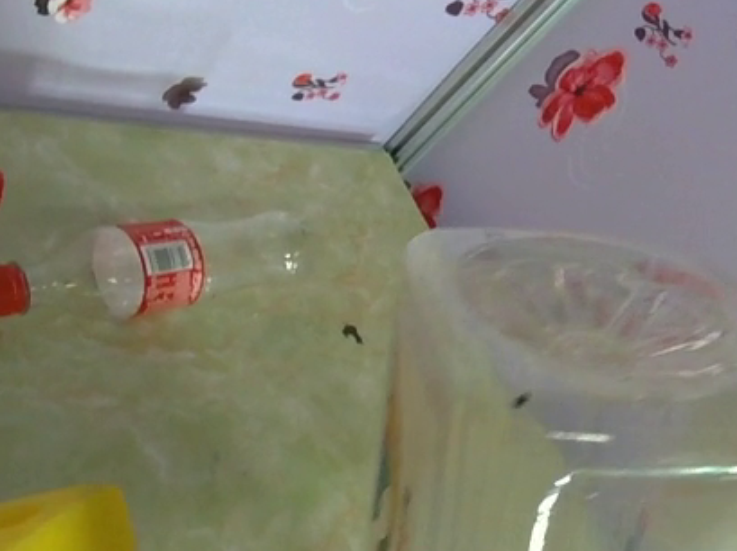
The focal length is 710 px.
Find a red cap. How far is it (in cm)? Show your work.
Pixel: (0, 292)
Endpoints: (1, 265), (1, 316)
Size in the image = 316 − 265 = 51 px
Actual size ≈ 2.9 cm
Depth = focal length × actual size / size in the image = 710 × 2.9 / 51 = 40.4 cm
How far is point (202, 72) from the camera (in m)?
0.621
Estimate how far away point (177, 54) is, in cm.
58.8
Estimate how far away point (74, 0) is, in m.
0.495
